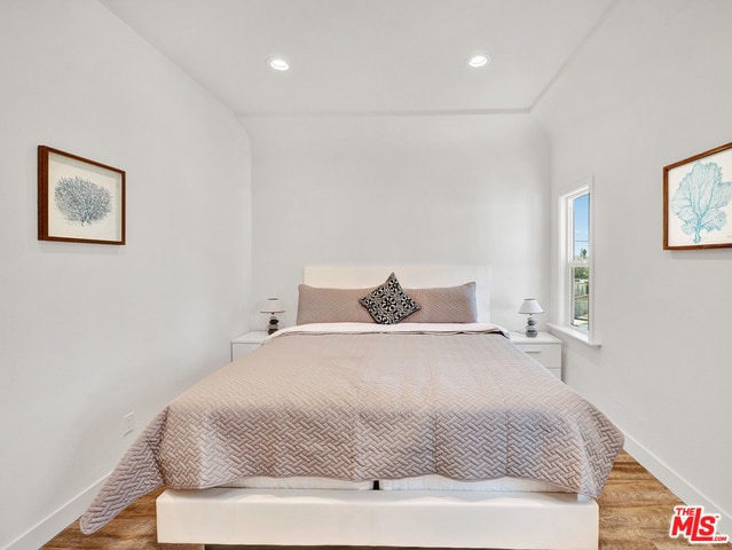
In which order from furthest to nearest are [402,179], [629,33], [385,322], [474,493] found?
[402,179]
[385,322]
[629,33]
[474,493]

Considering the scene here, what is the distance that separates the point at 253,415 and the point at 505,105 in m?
3.19

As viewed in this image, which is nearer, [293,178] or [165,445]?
[165,445]

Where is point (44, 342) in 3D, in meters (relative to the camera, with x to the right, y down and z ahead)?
(-1.43, 0.30, 1.79)

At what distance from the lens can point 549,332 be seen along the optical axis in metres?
3.79

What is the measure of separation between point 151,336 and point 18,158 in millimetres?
1208

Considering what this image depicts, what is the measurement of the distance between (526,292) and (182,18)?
3442 millimetres

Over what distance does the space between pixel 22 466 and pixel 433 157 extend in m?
3.61

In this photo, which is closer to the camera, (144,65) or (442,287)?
(144,65)

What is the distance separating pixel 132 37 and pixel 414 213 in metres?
2.55

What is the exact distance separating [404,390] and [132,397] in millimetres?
1665

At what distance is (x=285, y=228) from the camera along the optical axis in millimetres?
4016

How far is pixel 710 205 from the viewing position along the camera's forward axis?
186cm

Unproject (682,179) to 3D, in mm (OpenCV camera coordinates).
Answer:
(1600, -484, 2045)

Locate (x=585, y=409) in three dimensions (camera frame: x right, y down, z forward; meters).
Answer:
(0.86, 0.53, 1.58)

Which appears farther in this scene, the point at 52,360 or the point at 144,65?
the point at 144,65

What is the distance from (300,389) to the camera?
5.57 feet

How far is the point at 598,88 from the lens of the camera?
2.72 meters

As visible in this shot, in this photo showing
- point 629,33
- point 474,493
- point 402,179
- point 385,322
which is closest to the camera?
point 474,493

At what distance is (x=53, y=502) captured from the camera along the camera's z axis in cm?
181

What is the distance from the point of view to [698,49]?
1916mm

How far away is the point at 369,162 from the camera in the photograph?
3941 millimetres

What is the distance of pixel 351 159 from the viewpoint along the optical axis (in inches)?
156
